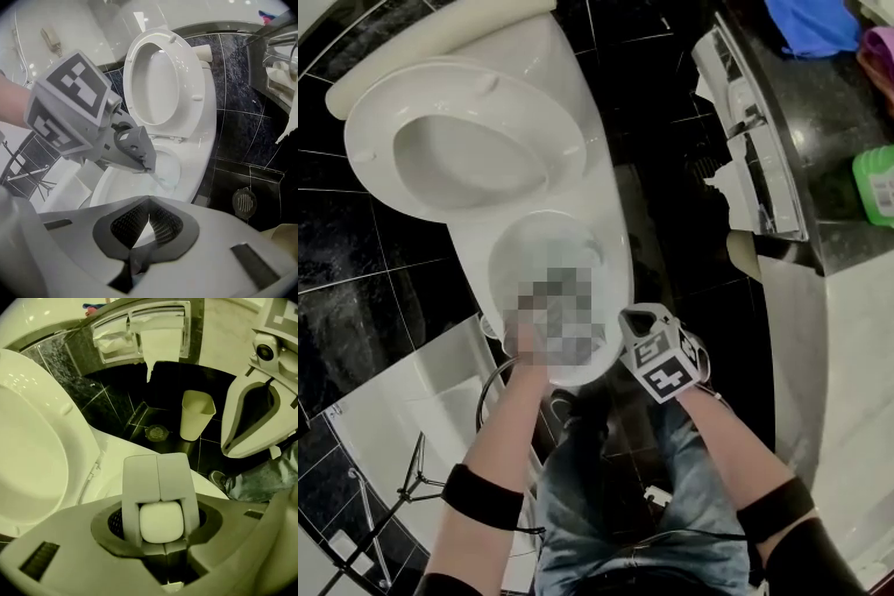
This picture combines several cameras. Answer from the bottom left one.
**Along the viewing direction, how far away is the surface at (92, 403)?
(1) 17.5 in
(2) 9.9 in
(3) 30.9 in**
(1)

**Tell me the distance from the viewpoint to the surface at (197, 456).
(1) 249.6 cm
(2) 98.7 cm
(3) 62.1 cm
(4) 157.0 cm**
(3)

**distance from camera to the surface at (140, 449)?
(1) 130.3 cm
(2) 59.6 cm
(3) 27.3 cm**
(3)

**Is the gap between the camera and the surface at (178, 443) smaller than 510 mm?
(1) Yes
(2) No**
(2)

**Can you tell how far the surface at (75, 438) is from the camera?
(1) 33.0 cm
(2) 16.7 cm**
(2)

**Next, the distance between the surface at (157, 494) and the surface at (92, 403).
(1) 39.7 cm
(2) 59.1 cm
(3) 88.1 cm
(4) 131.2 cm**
(2)

